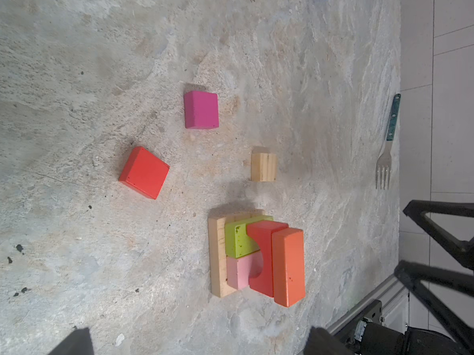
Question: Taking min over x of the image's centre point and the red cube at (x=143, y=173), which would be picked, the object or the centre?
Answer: the object

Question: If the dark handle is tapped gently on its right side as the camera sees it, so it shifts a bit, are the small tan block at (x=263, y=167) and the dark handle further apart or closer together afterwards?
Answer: closer together

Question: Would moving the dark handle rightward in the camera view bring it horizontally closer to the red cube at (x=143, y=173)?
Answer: no

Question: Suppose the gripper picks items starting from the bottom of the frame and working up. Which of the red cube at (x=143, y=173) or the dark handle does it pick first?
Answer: the red cube

